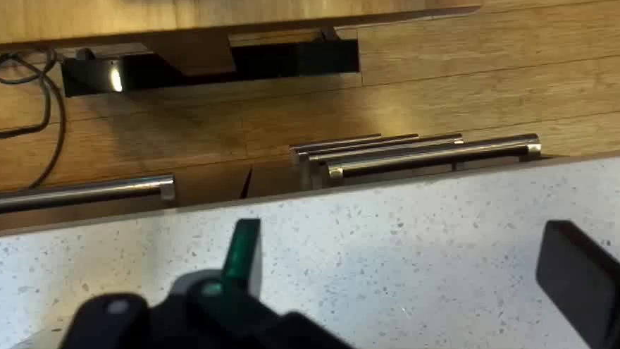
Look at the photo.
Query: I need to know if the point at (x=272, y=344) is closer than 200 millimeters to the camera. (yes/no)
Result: Yes.
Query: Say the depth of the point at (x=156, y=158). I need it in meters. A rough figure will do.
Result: Depth: 1.19 meters.
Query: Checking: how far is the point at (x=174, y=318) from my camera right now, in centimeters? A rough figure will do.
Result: That's 11 centimeters.
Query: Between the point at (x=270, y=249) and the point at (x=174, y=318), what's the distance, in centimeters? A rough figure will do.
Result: That's roughly 21 centimeters.
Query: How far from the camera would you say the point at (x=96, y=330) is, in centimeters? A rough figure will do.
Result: Looks like 10 centimeters.
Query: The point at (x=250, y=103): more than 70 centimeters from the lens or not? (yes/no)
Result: Yes.
